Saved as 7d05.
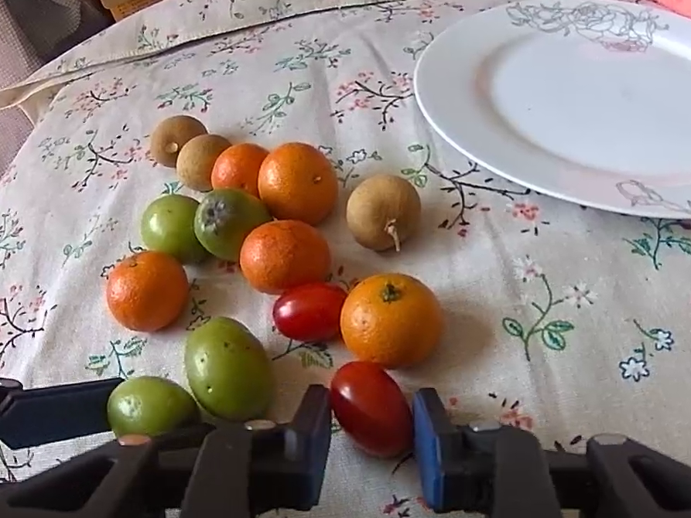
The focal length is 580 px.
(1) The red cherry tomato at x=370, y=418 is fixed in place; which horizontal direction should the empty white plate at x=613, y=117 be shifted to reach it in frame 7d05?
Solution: left
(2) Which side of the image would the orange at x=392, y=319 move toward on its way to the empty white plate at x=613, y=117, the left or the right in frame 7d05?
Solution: right
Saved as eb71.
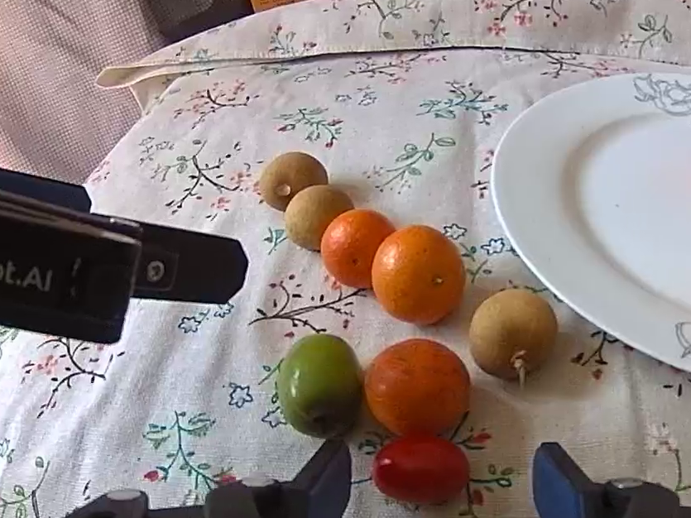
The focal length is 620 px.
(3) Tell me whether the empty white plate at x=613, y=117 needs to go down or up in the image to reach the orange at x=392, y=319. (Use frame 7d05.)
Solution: down
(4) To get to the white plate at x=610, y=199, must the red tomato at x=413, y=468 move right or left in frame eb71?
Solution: right
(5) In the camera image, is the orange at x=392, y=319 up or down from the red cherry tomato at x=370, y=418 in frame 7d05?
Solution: up
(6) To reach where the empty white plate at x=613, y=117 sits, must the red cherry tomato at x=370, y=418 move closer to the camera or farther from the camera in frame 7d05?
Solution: farther
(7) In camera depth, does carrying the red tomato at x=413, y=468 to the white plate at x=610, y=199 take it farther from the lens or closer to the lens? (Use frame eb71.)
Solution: farther
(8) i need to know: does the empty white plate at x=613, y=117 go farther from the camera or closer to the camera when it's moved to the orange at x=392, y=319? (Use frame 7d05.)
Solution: closer
